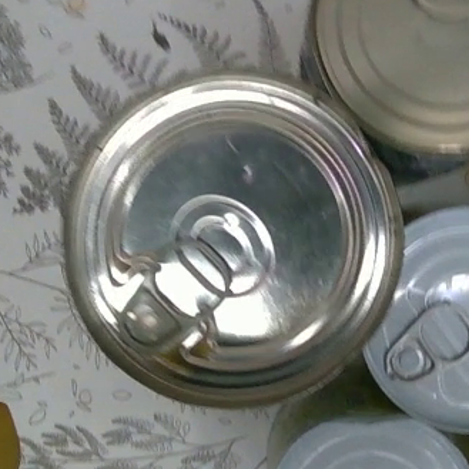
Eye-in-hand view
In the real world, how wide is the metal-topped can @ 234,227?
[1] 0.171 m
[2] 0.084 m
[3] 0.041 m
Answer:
2
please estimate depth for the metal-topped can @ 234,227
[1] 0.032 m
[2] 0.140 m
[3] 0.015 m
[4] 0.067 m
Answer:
2
